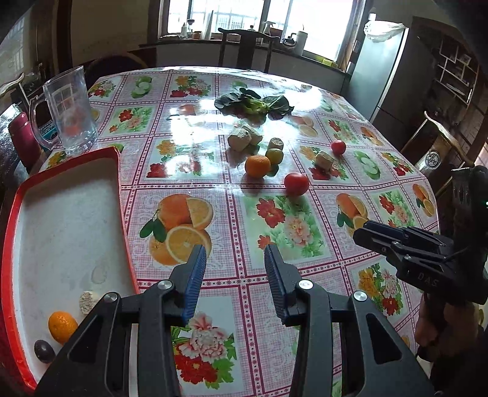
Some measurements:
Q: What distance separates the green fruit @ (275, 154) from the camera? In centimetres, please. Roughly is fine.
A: approx. 27 cm
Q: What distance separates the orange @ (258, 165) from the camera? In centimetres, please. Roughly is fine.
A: approx. 24 cm
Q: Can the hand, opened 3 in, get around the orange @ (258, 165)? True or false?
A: true
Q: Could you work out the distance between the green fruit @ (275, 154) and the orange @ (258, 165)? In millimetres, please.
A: approx. 49 mm
